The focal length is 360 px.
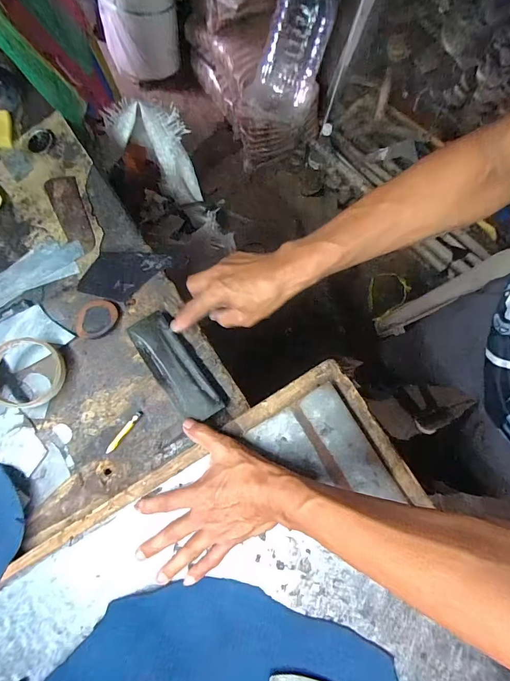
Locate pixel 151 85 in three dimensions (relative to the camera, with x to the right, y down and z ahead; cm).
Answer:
(-46.7, -114.6, 162.5)

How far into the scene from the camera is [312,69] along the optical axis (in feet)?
4.237

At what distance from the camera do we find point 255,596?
37.8cm

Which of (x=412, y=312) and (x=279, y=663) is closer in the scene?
(x=279, y=663)

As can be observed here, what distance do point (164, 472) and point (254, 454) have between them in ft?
0.360

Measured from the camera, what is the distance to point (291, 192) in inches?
58.38

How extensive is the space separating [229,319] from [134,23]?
1.645m

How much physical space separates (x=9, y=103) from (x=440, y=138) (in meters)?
1.338

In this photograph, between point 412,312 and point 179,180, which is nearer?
point 179,180

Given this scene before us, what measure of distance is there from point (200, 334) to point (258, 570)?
0.895 ft

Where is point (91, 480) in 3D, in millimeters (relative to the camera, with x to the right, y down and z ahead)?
(-197, 168, 438)

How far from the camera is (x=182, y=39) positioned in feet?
4.874

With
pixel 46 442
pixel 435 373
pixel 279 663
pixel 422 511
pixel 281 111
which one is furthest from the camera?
pixel 281 111

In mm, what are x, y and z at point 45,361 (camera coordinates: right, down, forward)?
(-272, 28, 473)

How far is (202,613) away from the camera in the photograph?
378 mm

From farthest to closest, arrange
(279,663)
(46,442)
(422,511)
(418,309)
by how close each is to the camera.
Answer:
(418,309), (46,442), (279,663), (422,511)

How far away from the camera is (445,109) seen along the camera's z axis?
1272 mm

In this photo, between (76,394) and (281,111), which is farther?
(281,111)

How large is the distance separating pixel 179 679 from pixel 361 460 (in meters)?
0.287

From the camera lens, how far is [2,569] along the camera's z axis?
401 mm

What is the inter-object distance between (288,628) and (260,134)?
1.428m

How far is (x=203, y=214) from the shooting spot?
76.2 centimetres

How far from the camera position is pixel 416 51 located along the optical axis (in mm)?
1194
